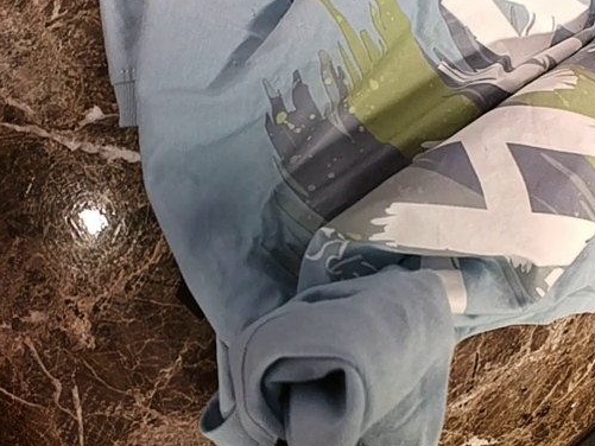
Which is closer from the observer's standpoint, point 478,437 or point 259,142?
point 259,142

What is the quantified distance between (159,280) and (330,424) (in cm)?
11.7

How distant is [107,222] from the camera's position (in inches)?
6.49

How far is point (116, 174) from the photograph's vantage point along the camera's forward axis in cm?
16.2

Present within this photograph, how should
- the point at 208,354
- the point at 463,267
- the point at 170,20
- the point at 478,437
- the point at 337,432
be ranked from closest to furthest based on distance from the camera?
1. the point at 337,432
2. the point at 170,20
3. the point at 463,267
4. the point at 208,354
5. the point at 478,437

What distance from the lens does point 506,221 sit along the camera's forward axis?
0.446 feet

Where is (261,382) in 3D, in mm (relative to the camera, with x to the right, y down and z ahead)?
(-8, 37, 90)

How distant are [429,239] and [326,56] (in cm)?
8.1

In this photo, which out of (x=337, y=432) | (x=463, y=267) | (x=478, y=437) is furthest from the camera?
(x=478, y=437)

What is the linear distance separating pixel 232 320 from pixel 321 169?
7.1 centimetres

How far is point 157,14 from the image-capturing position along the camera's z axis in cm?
13.4

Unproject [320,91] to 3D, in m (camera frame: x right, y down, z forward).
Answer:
(0.009, -0.053, 0.158)

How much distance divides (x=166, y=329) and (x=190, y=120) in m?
0.09

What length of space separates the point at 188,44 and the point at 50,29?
7.3cm

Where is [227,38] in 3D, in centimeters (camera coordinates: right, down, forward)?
(-2.7, -7.1, 14.4)

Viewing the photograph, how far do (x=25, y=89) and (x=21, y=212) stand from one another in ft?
0.18

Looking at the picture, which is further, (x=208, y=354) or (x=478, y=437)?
(x=478, y=437)

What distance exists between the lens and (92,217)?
16.3 cm

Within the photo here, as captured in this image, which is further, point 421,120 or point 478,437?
point 478,437

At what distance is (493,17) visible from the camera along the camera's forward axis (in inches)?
6.42

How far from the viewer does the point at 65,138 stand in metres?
0.16

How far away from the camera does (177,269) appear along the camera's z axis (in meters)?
0.17

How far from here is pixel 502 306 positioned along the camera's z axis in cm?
15.3
